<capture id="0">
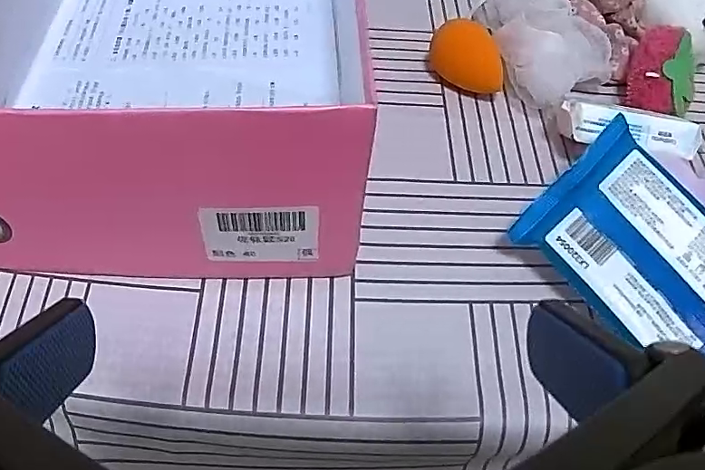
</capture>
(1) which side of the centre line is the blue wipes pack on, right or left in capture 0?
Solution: Right
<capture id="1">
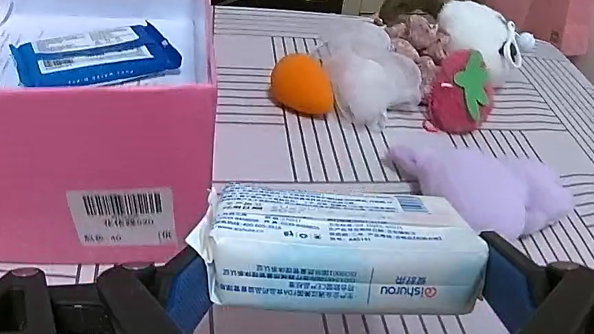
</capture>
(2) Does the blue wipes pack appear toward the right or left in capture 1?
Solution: Left
